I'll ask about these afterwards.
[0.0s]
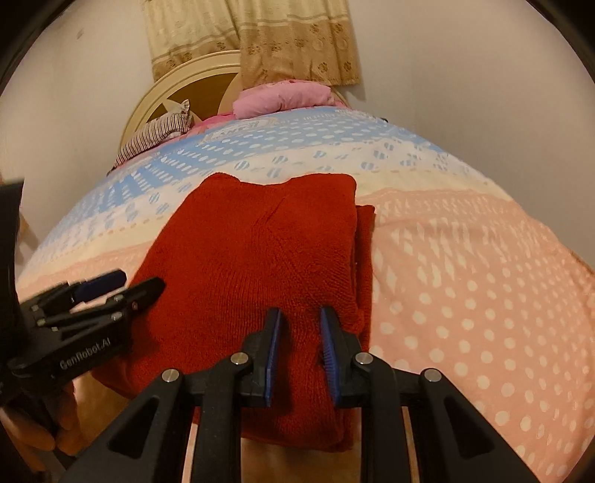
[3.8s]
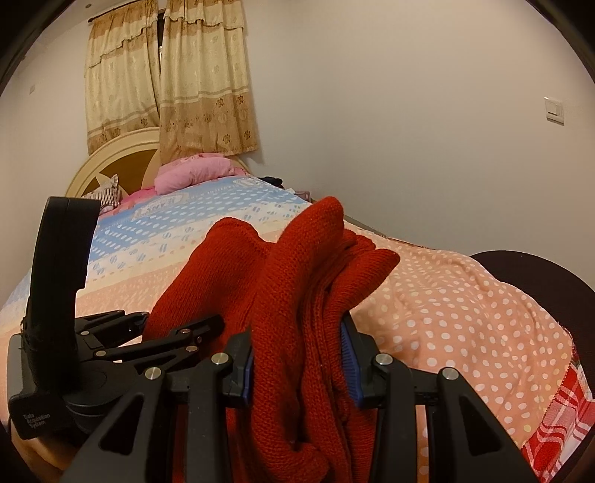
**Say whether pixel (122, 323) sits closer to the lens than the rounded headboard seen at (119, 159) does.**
yep

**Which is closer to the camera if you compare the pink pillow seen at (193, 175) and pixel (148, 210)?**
pixel (148, 210)

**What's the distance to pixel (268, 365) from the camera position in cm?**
about 8.0 cm

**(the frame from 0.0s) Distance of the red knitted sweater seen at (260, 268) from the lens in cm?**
about 13.3 cm

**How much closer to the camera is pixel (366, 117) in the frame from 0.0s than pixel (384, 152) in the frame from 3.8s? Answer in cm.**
50.1 cm

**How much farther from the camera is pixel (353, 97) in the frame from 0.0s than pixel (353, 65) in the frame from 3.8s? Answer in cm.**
26.5 cm

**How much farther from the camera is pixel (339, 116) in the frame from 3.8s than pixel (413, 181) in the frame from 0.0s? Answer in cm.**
112.9 cm

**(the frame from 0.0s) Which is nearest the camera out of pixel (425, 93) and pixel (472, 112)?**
pixel (472, 112)

